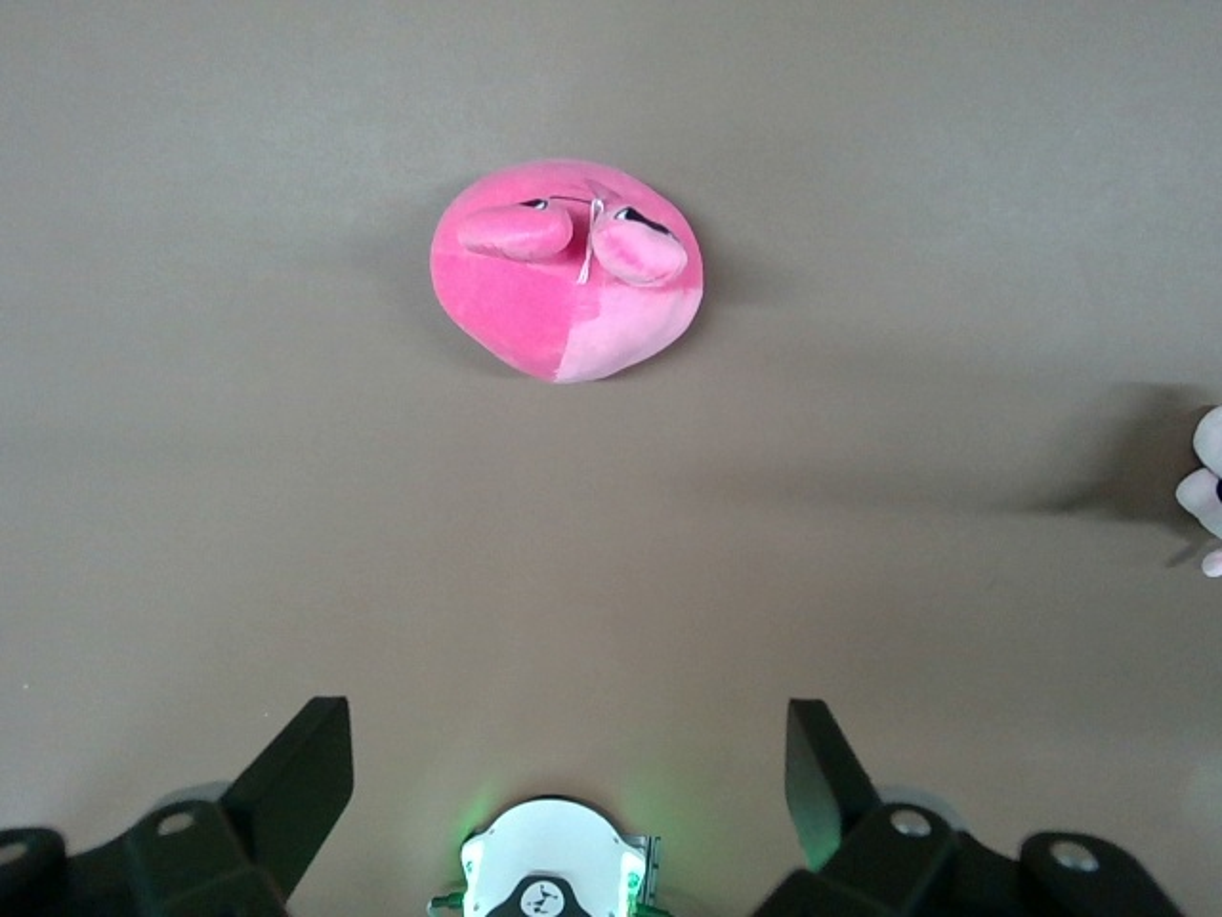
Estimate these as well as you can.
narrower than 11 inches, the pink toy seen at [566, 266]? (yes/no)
yes
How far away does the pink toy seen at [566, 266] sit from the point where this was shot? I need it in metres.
0.430 metres
